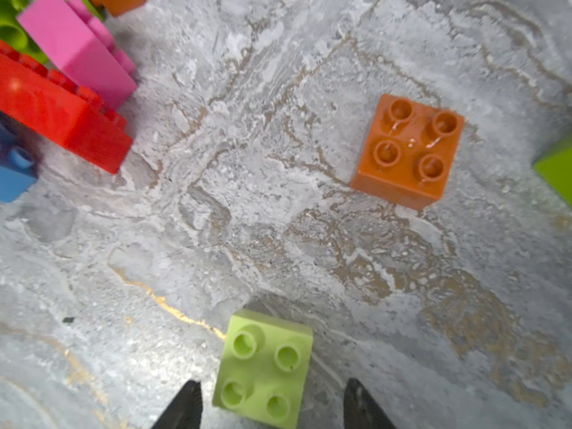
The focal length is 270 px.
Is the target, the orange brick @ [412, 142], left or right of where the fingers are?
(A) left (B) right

B

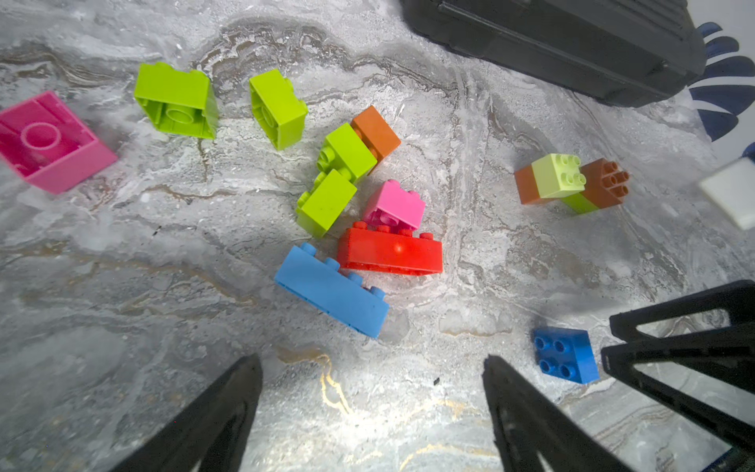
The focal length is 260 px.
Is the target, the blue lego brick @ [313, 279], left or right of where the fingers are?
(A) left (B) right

A

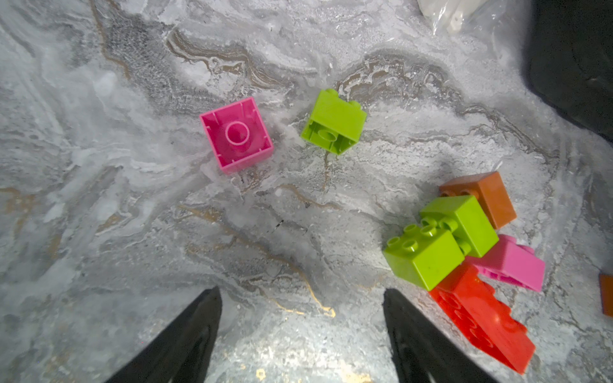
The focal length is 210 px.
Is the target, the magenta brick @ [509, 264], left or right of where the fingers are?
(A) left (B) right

B

